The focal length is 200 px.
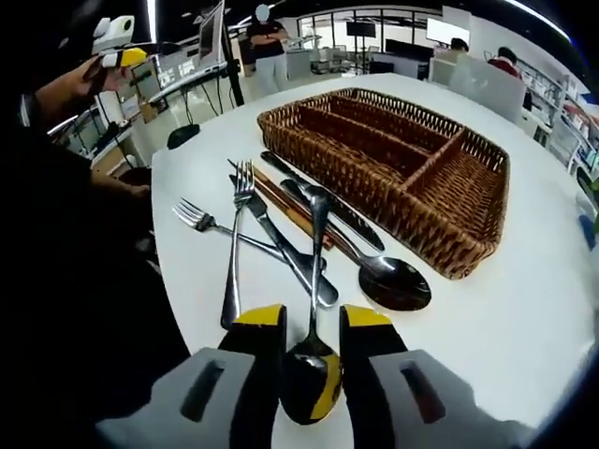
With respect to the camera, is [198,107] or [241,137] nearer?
[241,137]

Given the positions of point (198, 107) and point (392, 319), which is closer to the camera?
point (392, 319)

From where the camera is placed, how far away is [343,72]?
171.82 inches

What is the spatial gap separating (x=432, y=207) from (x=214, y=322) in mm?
251

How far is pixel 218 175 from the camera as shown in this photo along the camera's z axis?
0.277 m

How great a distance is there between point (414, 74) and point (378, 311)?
469.5cm

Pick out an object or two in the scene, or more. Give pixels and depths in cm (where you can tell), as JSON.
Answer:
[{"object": "dark-handled knife", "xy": [351, 220], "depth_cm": 19.8}, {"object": "spoon", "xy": [312, 360]}, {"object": "brown wicker cutlery tray", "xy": [393, 159], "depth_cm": 22.7}, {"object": "white tabletop", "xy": [524, 281]}]

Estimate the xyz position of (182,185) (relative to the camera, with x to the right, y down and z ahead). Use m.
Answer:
(-0.211, -0.055, 0.274)

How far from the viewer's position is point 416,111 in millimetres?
295

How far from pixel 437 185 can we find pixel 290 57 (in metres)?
5.194

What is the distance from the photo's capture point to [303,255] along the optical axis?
0.178m

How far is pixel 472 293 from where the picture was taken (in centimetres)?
13.1

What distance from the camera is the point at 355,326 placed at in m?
0.083

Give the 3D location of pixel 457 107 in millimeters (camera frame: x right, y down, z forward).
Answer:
(517, -396, 468)

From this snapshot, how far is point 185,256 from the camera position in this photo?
18.7 centimetres

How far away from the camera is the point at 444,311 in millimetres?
128

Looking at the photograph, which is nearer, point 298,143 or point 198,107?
point 298,143

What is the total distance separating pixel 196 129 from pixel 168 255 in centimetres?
37.7
